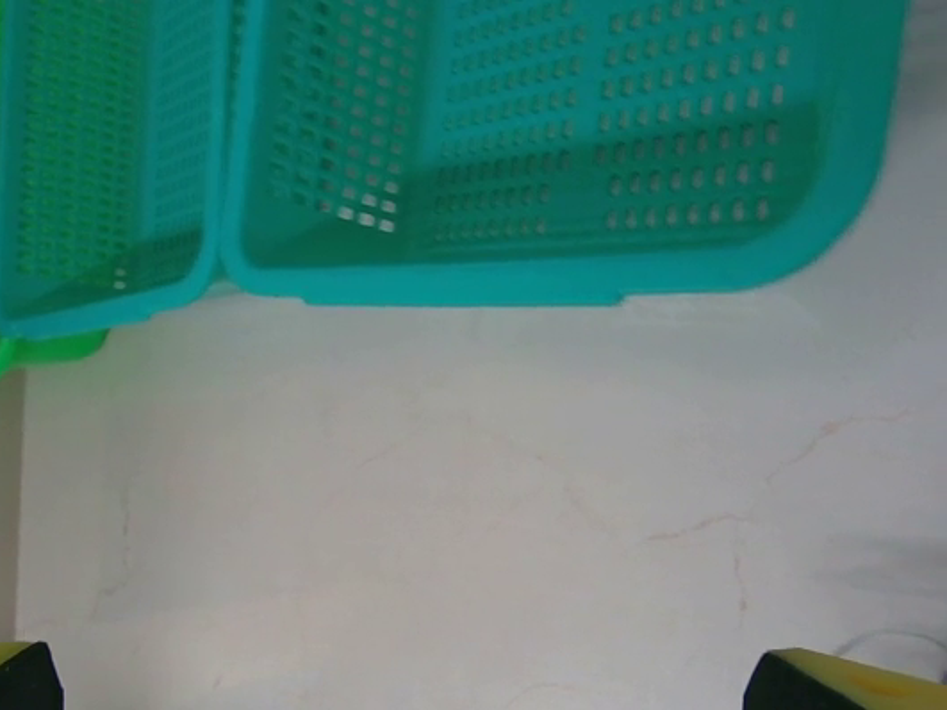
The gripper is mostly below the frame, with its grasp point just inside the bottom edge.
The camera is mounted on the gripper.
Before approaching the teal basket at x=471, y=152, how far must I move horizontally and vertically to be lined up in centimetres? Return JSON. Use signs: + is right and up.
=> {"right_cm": 3.8, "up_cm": 3.7}
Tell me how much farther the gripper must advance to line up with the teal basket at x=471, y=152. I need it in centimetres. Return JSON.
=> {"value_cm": 32.3}
